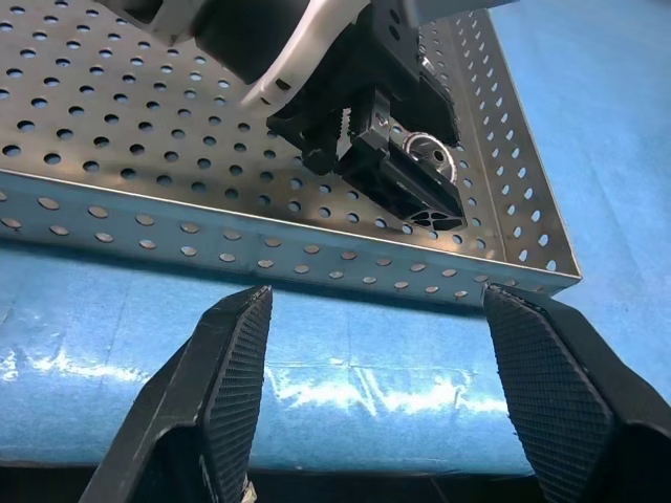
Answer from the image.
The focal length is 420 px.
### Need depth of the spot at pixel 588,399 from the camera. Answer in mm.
63 mm

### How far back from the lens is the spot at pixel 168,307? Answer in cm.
17.4 cm

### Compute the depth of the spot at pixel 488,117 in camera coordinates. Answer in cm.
27.9 cm

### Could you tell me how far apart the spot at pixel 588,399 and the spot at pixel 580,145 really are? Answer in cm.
34.1 cm

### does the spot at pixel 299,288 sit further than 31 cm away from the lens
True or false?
False

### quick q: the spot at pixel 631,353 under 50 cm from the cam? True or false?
True

